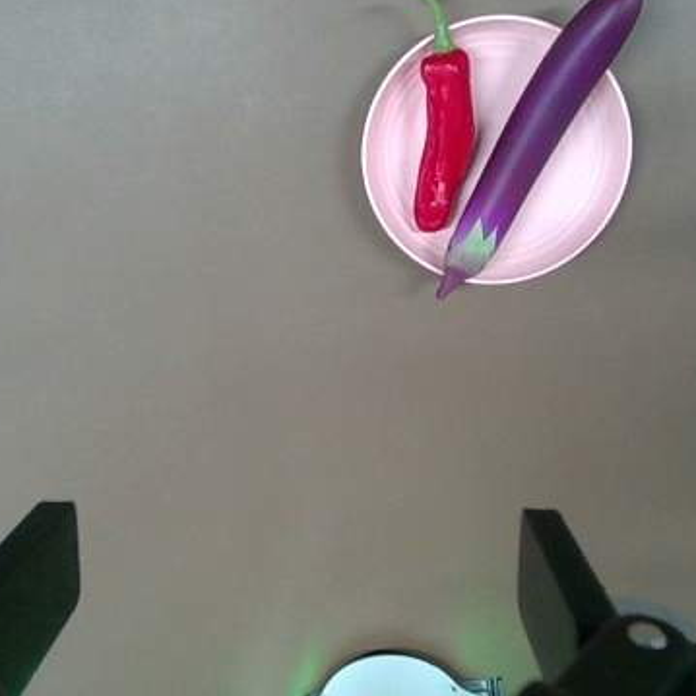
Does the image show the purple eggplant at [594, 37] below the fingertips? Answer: No.
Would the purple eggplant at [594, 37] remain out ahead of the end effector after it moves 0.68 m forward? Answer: No
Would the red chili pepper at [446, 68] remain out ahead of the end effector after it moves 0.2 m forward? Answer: Yes
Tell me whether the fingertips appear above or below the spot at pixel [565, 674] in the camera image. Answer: The fingertips appear above the spot at pixel [565, 674] in the camera image.
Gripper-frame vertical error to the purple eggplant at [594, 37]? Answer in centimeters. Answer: The up/down move of the end effector in its own frame that lines it up with the purple eggplant at [594, 37] is 18.6 cm up.
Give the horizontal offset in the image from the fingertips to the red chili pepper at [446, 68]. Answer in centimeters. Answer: To line the gripper up with the red chili pepper at [446, 68], it needs to move 7.9 cm right.
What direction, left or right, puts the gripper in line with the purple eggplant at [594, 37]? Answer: For alignment with the purple eggplant at [594, 37], the direction of travel is right.
